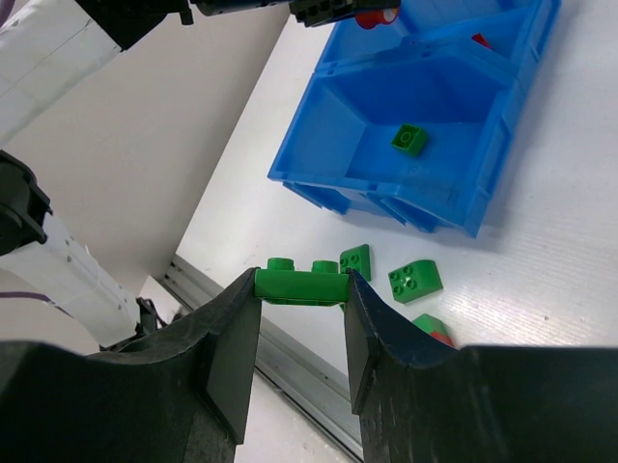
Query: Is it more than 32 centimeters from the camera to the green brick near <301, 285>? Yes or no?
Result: no
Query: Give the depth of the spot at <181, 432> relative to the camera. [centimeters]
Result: The depth is 6.6 centimeters.
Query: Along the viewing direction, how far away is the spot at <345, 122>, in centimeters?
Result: 51.9 centimeters from the camera.
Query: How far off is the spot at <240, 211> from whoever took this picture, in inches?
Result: Maybe 27.4 inches.
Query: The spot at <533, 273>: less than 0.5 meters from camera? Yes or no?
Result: yes
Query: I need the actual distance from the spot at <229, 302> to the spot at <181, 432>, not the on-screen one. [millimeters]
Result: Looks like 42 millimeters.
